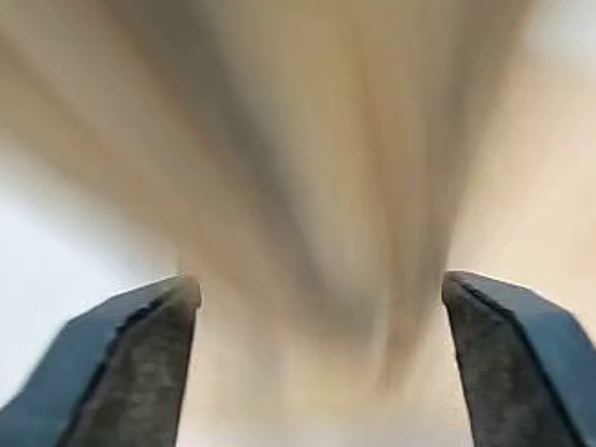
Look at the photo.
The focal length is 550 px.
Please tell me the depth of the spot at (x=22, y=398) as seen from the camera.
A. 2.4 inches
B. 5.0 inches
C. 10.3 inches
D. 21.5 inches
A
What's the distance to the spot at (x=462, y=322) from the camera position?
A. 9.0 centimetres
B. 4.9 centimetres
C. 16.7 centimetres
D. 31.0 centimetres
A
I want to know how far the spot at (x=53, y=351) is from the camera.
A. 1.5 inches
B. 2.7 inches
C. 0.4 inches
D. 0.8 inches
B
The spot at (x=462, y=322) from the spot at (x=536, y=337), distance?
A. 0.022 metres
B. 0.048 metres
A
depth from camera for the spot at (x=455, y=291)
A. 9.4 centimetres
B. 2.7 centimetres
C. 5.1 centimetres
A
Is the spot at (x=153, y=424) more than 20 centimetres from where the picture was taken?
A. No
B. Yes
A
